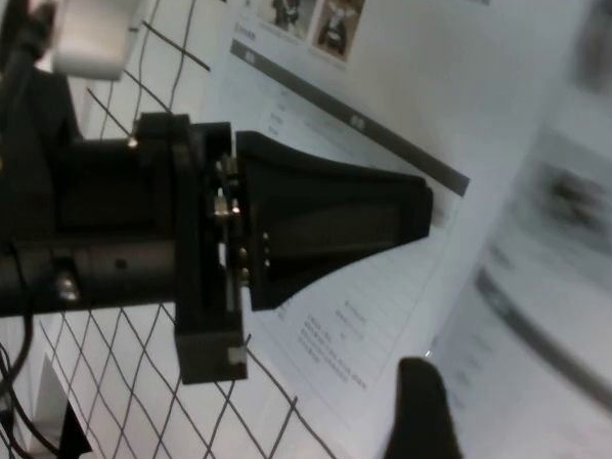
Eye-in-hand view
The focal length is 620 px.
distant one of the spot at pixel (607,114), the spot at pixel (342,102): spot at pixel (342,102)
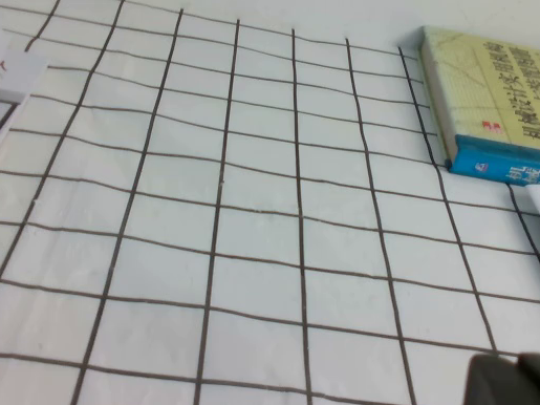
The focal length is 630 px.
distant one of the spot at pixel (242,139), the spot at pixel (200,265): spot at pixel (242,139)
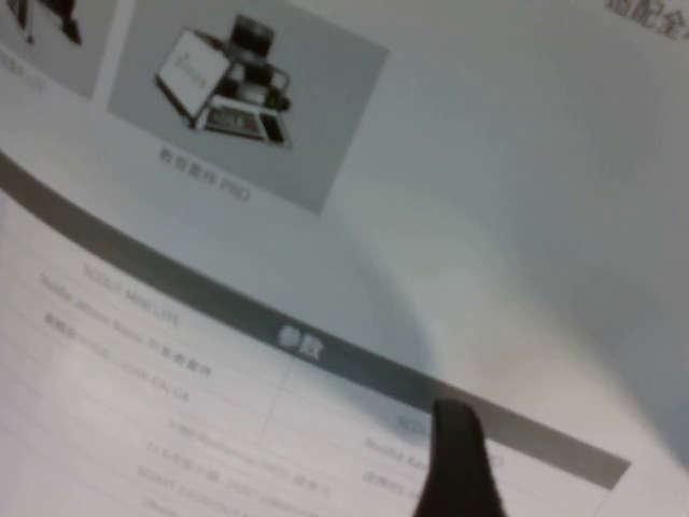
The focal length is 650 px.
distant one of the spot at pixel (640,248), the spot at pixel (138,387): spot at pixel (138,387)
